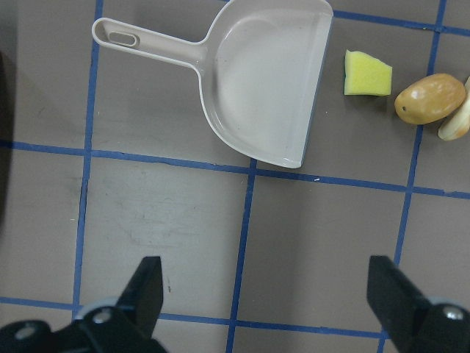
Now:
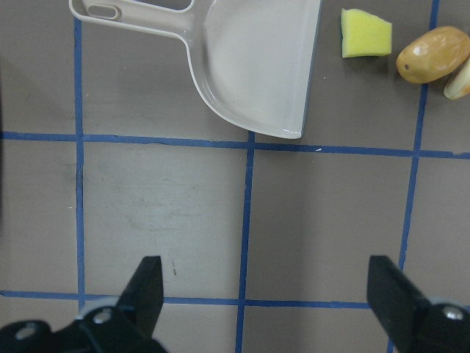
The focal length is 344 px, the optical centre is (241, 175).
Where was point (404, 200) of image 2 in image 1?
[395, 233]
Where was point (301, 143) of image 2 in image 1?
[300, 172]
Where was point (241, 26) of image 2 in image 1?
[251, 58]
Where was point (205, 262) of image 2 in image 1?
[200, 281]
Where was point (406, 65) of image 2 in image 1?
[404, 107]
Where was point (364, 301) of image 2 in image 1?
[352, 329]
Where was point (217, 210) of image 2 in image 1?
[215, 231]
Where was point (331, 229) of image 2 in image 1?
[324, 256]
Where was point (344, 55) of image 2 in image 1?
[345, 93]
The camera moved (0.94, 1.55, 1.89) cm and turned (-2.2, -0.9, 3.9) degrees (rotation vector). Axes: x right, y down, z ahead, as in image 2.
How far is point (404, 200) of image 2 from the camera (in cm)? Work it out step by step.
In image 1: (395, 233)
Lens distortion: small
Without the rotation = (395, 233) rotated by (2.2, 0.9, -3.9) degrees = (404, 209)
Shift in y = 209 - 200 = 9 px, too small to triangulate
Depth: about 50.3 cm
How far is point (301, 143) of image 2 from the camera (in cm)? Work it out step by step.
In image 1: (300, 172)
Lens distortion: small
Without the rotation = (300, 172) rotated by (2.2, 0.9, -3.9) degrees = (305, 155)
Shift in y = 155 - 143 = 12 px
Pixels from centre = 155 - 175 = -20 px
Depth = (focal length * move down - pixels from centre * move ahead) / shift = (344 * 1.55 - (-20) * 1.89) / 12 = (533.2 - (-37.8)) / 12 = 571 / 12 = 47.6 cm
